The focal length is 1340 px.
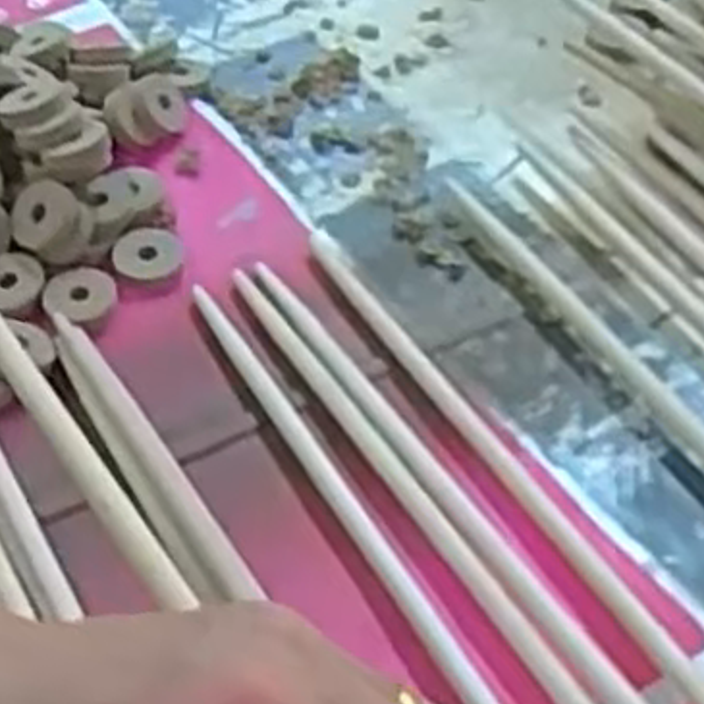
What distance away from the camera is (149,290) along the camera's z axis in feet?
2.087

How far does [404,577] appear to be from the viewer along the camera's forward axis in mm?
529

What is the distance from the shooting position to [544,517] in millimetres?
548

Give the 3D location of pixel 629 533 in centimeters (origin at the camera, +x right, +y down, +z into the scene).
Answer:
(10.8, 7.0, 55.4)

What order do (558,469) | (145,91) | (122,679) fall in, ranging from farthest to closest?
(145,91) > (558,469) > (122,679)

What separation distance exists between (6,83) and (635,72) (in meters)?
0.328

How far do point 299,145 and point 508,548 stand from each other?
0.911ft

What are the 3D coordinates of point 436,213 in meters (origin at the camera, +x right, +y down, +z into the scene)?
(0.042, -0.070, 0.682)

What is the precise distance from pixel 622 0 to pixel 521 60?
6.9 cm

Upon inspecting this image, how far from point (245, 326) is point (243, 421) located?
54 mm

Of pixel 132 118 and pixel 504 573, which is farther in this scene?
pixel 132 118

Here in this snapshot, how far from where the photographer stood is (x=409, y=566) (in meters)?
0.532

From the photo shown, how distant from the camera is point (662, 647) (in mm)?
510

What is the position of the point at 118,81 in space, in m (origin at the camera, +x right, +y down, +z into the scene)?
(-0.126, -0.147, 0.714)

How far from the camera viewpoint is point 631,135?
706 millimetres

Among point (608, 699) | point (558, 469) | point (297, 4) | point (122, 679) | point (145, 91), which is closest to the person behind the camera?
point (122, 679)

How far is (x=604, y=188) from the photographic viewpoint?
0.695m

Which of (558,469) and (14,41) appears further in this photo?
(14,41)

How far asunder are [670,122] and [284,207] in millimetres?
196

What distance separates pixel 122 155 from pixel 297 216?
100mm

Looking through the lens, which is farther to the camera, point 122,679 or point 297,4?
point 297,4

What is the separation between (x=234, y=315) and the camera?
24.84 inches

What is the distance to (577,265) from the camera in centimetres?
65.3
